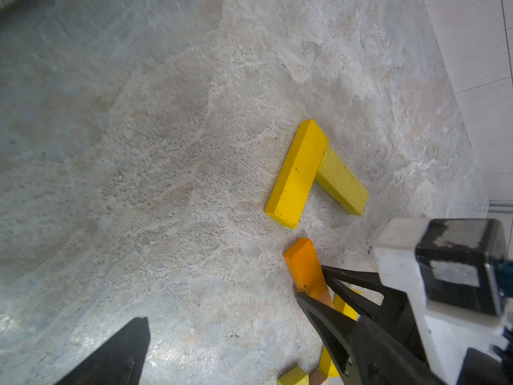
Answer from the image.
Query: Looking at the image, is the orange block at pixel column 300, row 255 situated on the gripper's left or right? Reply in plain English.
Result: right
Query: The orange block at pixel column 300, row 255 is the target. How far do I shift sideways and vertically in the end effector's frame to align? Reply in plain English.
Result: In gripper coordinates, pointing the fingers straight at the orange block at pixel column 300, row 255 calls for a shift of 4.5 centimetres to the right and 4.0 centimetres down.
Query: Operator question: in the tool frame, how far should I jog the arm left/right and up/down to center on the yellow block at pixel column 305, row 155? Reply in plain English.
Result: The sideways and vertical offset from the gripper's axis to the yellow block at pixel column 305, row 155 is 4.7 centimetres to the right and 3.7 centimetres up.
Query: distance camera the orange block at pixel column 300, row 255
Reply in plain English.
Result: Approximately 19.3 centimetres.
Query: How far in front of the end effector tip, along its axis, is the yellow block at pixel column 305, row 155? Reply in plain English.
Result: Something like 12.0 centimetres.
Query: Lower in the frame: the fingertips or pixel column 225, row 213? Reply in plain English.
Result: The fingertips are lower in the frame.
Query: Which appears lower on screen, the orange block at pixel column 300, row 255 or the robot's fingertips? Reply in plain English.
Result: In the shot, the robot's fingertips appear lower than the orange block at pixel column 300, row 255.
